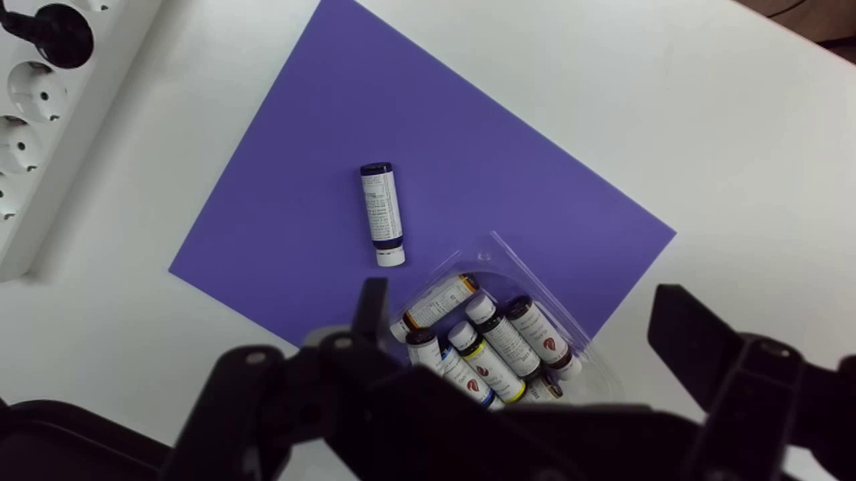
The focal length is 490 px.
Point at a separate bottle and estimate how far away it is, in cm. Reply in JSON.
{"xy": [382, 210], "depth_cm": 36.6}
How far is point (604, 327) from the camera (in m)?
0.417
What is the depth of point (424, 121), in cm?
37.3
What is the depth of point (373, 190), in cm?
36.3
